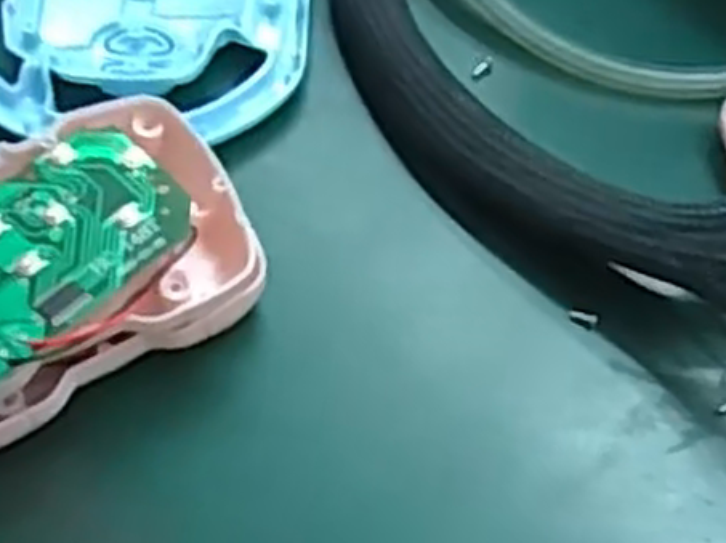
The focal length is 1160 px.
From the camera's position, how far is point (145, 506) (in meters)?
0.273

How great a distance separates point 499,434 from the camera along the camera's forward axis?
0.913 feet

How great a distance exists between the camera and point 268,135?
323 mm

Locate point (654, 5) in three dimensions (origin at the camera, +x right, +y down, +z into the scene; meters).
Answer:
(0.086, -0.077, 0.348)

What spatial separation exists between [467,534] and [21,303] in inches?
4.40

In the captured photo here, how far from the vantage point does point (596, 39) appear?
1.113 feet

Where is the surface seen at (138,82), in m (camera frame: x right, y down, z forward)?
(-0.060, -0.050, 0.325)

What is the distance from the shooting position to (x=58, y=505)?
0.270m

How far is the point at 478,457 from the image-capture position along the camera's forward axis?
276mm

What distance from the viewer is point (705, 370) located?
0.287 m

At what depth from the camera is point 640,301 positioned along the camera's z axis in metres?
0.294

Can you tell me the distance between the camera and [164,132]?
285 mm

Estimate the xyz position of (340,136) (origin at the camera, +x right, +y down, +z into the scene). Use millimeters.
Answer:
(-6, -36, 325)
